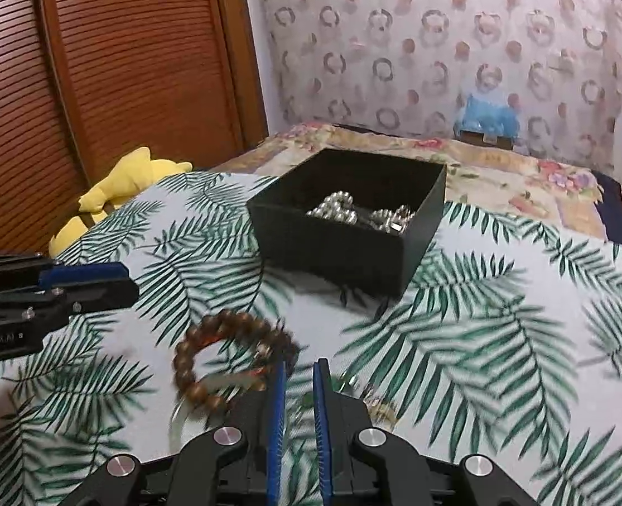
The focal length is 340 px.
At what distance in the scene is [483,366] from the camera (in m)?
0.183

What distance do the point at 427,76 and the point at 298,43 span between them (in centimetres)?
85.0

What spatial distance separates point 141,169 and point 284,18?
5.989 ft

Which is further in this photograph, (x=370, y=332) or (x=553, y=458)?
(x=370, y=332)

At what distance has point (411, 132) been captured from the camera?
199.5 cm

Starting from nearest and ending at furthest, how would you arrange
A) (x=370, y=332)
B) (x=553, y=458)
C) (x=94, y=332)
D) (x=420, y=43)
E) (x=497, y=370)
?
1. (x=553, y=458)
2. (x=497, y=370)
3. (x=370, y=332)
4. (x=94, y=332)
5. (x=420, y=43)

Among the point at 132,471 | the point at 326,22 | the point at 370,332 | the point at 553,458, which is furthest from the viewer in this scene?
the point at 326,22

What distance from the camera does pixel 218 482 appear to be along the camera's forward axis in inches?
2.36

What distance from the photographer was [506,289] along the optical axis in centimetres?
23.2

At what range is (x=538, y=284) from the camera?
23.0 centimetres

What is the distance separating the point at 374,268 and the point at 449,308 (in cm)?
6.1

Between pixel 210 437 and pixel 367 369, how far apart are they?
138 millimetres

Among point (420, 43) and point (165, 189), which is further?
point (420, 43)

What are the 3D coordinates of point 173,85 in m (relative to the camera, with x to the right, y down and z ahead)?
(-0.478, -0.607, 1.050)

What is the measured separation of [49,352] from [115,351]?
81mm

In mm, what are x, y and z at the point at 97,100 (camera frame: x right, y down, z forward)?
(-622, -470, 808)

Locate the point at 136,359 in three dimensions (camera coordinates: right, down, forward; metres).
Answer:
(-0.127, 0.076, 0.219)

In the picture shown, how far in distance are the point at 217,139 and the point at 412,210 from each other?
3.863ft

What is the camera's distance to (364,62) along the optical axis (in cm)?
186.8

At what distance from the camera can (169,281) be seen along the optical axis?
0.949ft

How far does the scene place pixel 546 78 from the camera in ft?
4.566

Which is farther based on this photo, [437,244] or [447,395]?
[437,244]

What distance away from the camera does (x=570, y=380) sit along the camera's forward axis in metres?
0.159
